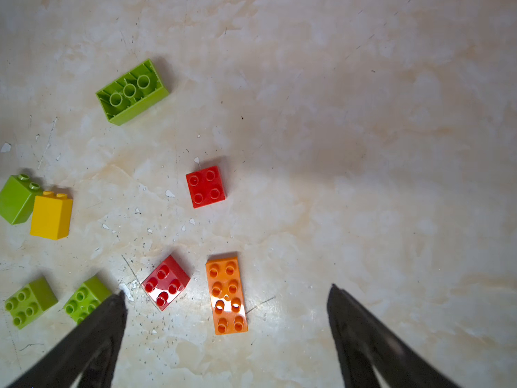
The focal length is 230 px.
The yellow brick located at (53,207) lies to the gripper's left.
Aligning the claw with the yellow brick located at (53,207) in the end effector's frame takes 18 cm to the left and 5 cm down.
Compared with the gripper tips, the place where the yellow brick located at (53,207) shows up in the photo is higher.
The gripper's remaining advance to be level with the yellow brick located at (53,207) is 14 cm.
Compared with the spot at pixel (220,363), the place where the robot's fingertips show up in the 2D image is higher.
